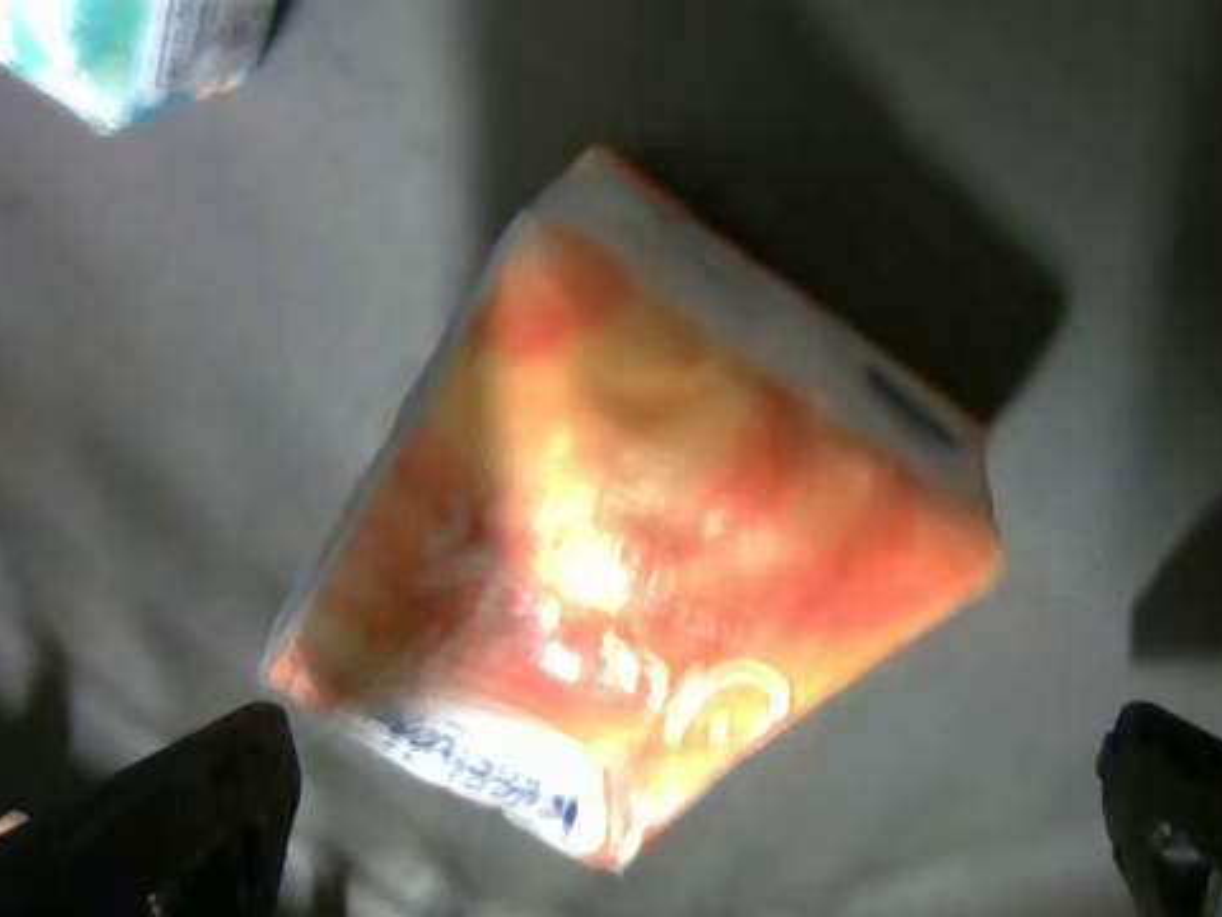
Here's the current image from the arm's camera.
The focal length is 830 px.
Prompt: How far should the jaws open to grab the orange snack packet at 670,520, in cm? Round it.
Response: 5 centimetres

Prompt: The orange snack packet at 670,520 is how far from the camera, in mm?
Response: 71 millimetres

